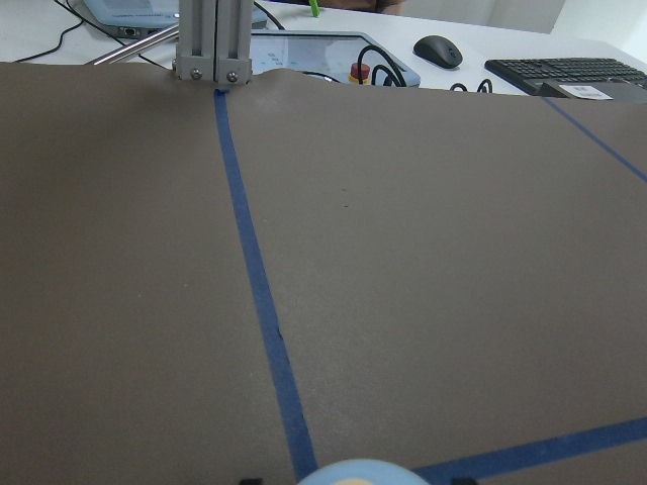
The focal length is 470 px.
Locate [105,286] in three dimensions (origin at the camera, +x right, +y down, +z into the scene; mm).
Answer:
(-113, 22, 243)

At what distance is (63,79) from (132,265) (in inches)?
9.42

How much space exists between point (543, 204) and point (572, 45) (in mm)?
1039

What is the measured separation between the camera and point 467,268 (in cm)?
30.7

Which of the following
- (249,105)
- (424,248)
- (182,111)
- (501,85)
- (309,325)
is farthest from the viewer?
(501,85)

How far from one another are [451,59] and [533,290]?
0.702m

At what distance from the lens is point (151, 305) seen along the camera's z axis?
0.240m

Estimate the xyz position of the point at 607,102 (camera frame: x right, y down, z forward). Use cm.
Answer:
(36.5, -18.3, 60.2)

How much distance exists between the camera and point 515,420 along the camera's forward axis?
22.7cm

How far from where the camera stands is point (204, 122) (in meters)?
0.387

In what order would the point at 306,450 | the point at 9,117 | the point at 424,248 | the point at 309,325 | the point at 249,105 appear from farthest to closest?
the point at 249,105
the point at 9,117
the point at 424,248
the point at 309,325
the point at 306,450

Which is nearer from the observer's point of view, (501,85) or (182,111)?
(182,111)

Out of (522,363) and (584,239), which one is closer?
(522,363)

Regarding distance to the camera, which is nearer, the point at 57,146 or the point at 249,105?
the point at 57,146

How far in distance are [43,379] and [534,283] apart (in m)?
0.282

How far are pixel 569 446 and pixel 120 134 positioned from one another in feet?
1.137

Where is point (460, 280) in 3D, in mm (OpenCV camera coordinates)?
(87, 23, 297)

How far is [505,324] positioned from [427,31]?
94.8cm

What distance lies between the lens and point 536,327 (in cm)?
27.7

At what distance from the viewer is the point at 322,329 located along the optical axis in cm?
24.8

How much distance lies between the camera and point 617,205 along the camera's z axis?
408 mm

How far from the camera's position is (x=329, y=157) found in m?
0.381

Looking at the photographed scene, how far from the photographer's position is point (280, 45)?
759mm
